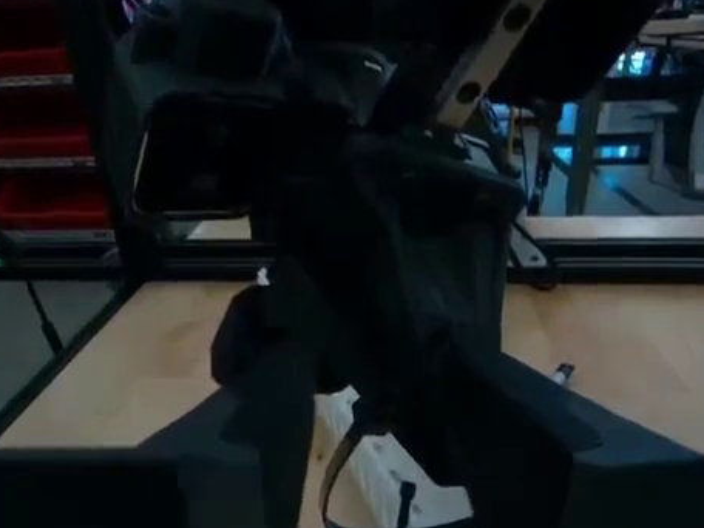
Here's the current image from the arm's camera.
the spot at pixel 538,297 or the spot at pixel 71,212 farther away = spot at pixel 71,212
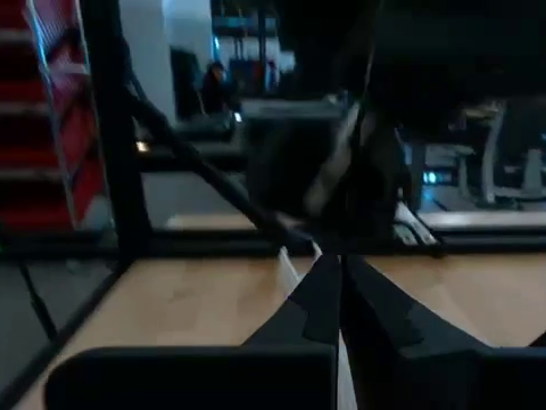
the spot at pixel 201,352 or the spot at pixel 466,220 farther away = spot at pixel 466,220
